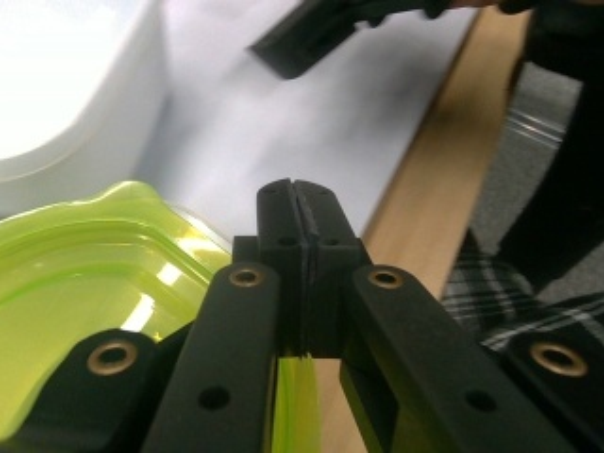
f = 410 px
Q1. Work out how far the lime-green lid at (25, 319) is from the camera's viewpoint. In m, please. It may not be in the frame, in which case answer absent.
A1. 0.143 m

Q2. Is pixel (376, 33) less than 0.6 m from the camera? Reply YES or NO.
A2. YES

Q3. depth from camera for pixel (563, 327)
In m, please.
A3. 0.217 m

